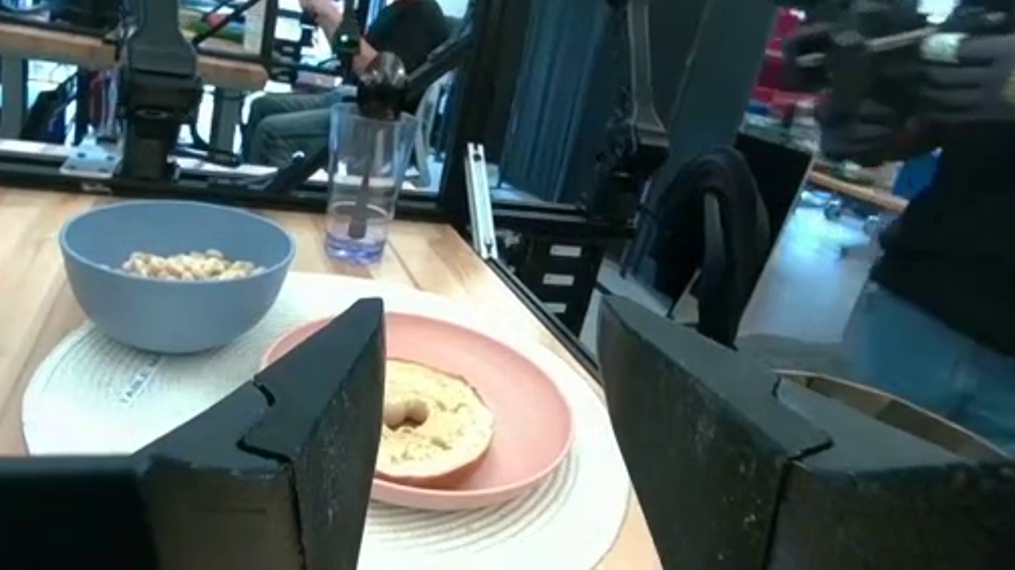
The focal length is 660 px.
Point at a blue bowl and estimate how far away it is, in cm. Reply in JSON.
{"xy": [170, 317], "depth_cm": 39.4}
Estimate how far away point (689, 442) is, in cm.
7.6
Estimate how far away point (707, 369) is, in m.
0.076
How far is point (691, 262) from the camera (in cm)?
131.3
